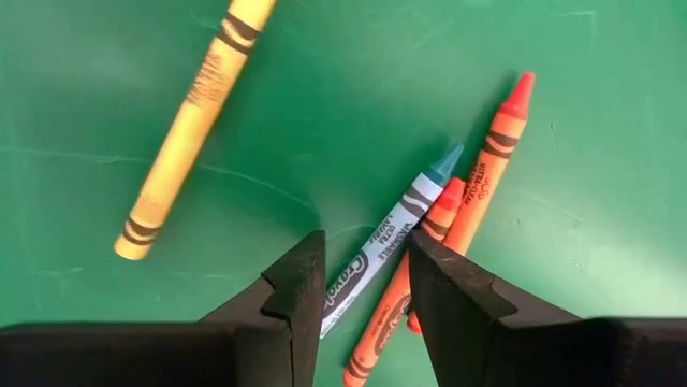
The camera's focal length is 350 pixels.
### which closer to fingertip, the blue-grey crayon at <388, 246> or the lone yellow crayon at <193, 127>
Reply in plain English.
It's the blue-grey crayon.

